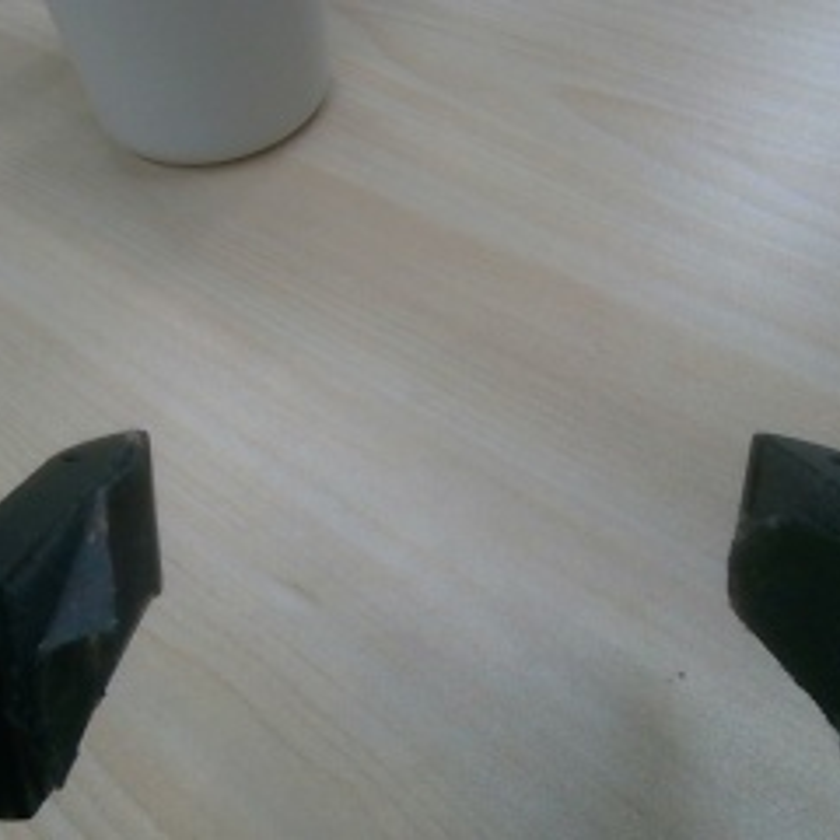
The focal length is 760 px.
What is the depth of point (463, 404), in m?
0.161
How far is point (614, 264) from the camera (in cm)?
17.9
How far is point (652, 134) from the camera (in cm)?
20.4
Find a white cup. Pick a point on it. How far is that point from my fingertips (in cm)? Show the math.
Where the fingertips would meet: pixel (433, 464), depth ≈ 11.2 cm
White cup: pixel (201, 71), depth ≈ 19.3 cm
Ahead = object depth - fingertip depth = 19.3 - 11.2 = 8.1 cm
Right of the fingertips ≈ -5.3 cm
Down from the fingertips ≈ -9.5 cm
Distance = √(ahead² + right² + down²) = √(8.1² + (-5.3)² + (-9.5)²) = 13.6 cm
